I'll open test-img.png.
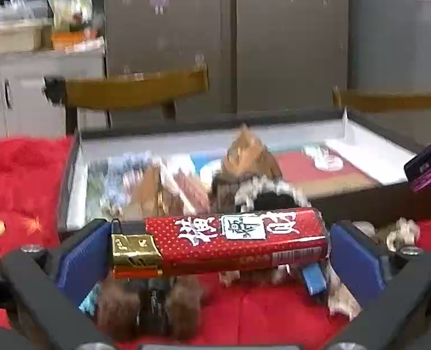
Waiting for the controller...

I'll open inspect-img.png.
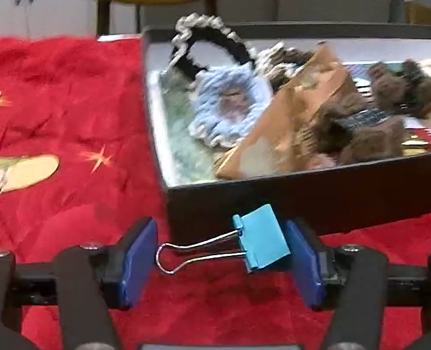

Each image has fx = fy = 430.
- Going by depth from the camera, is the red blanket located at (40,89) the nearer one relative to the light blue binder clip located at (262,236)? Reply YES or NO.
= NO
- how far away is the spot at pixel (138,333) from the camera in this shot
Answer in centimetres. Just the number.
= 15.9
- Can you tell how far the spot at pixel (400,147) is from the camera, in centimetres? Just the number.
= 22.6
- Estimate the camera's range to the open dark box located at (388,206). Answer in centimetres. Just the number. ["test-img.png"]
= 30.0
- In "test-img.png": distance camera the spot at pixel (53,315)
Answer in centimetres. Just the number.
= 7.4
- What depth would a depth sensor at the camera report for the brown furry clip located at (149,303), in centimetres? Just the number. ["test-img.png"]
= 21.4
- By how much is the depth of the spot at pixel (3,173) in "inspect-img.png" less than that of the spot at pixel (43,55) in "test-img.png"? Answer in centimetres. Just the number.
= 139.5
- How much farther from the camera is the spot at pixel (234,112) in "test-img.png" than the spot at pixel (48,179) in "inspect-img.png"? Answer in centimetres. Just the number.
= 131.8
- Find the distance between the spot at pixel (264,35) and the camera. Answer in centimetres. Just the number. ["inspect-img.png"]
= 36.5
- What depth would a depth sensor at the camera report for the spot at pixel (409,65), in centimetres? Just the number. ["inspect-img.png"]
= 29.9
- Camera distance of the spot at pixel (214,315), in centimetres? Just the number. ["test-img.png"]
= 23.3
